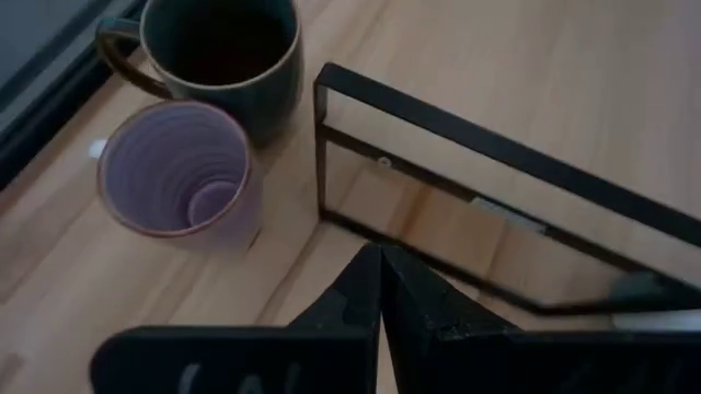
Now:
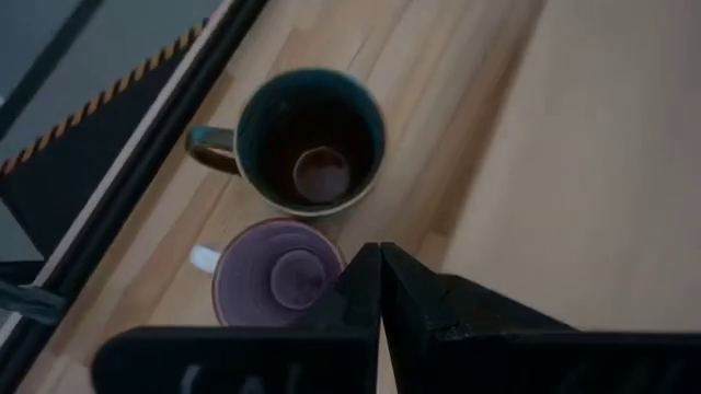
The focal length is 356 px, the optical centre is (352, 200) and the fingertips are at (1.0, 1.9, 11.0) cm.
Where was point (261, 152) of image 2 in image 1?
[174, 44]
